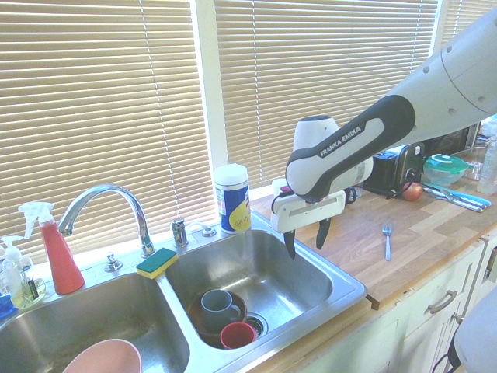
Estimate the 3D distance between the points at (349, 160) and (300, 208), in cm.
25.9
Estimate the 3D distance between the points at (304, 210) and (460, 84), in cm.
41.1
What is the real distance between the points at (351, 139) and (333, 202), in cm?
31.5
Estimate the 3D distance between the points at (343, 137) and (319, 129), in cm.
15.6
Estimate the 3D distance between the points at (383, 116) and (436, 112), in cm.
6.2
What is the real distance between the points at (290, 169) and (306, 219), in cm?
21.0
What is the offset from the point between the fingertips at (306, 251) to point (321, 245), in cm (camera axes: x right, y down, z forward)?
4.1, -1.4, 0.3
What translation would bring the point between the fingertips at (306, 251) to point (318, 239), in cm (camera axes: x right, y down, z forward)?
3.3, -2.9, 1.0
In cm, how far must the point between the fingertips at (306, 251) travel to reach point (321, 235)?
5.6
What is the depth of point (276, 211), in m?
0.69
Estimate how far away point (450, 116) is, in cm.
39.1
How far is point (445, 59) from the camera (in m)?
0.39
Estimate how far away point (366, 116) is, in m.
0.44
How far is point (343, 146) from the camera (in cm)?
47.3
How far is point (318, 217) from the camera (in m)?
0.74
